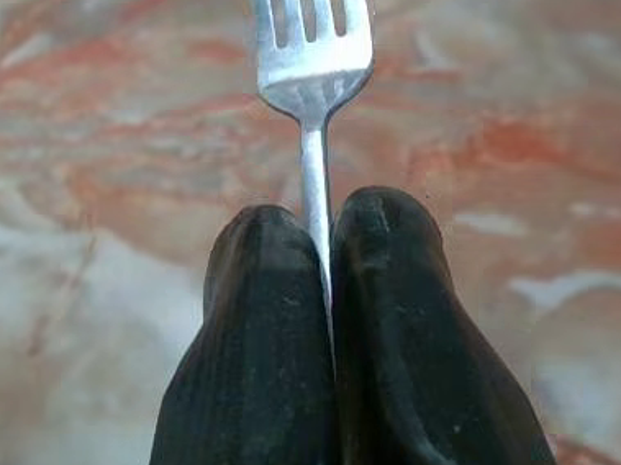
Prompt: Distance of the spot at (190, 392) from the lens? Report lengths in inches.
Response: It's roughly 2.6 in from the lens.

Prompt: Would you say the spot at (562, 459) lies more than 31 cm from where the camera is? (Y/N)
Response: N

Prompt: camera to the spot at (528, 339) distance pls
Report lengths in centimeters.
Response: The camera is 18.2 cm from the spot at (528, 339).

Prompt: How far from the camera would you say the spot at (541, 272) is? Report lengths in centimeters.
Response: I'd say 19.9 cm.

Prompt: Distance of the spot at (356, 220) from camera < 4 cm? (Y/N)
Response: N

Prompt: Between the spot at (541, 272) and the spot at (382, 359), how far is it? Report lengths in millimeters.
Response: I'd say 148 mm.

